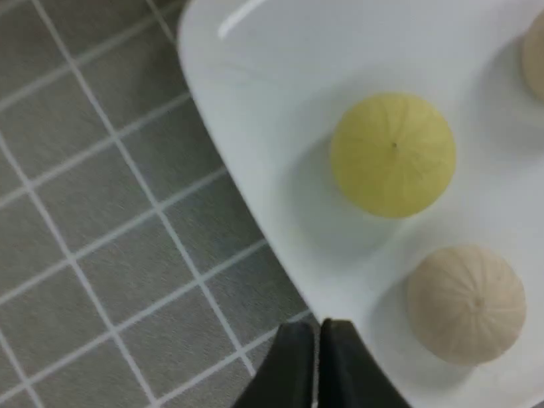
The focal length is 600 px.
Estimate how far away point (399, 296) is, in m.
0.29
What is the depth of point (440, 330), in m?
0.26
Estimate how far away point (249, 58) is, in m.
0.28
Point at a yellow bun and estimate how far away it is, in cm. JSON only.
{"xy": [392, 155], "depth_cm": 25.2}
